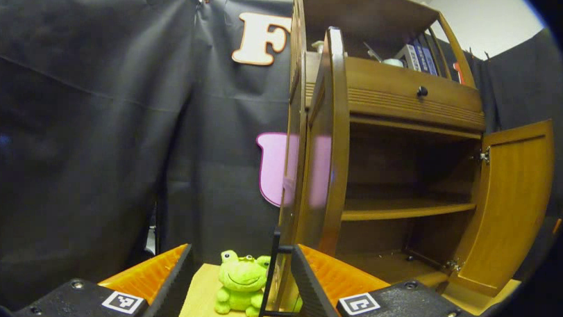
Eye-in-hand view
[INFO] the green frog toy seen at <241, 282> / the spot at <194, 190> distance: 15 in
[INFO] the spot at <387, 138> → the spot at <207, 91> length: 24 in
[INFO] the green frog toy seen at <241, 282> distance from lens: 18 in
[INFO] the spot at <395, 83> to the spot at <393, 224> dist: 25 in
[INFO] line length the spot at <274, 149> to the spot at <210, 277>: 21 in
